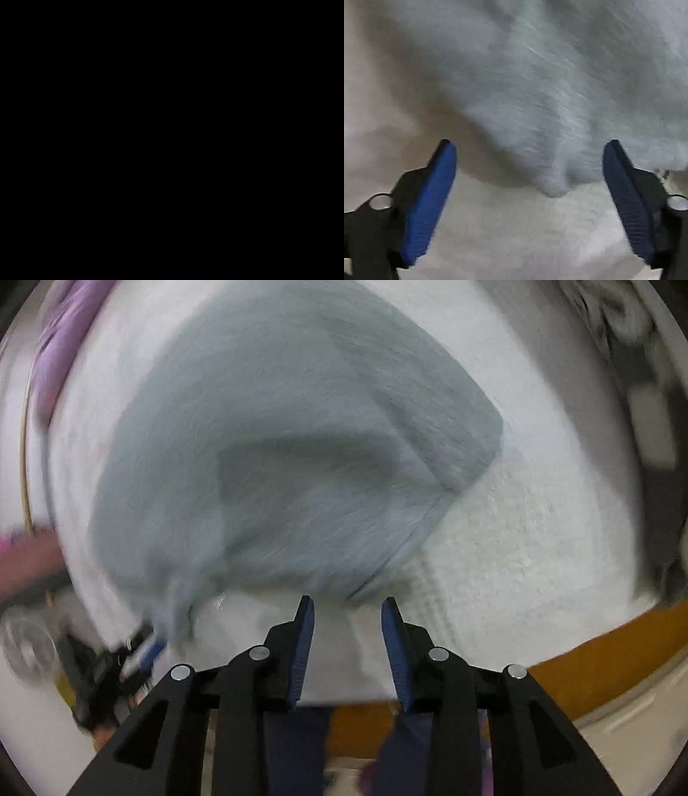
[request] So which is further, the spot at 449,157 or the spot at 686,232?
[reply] the spot at 449,157
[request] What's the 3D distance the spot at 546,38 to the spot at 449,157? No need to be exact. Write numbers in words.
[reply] seven centimetres
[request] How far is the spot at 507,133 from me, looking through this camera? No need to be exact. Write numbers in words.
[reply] fourteen centimetres
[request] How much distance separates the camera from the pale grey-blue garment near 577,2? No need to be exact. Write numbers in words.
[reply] thirteen centimetres
